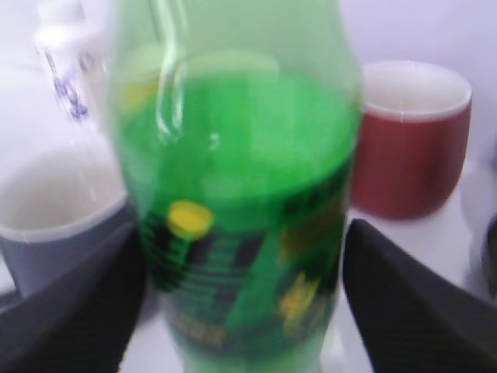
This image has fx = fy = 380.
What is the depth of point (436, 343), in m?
0.068
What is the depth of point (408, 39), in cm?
24.0
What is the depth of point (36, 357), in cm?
6.2
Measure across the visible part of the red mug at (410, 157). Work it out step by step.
Physical span ≈ 9.3 cm
Opposite edges: (405, 219), (420, 62)
Apparent span = √((420 − 405)² + (219 − 62)²) = 158 px
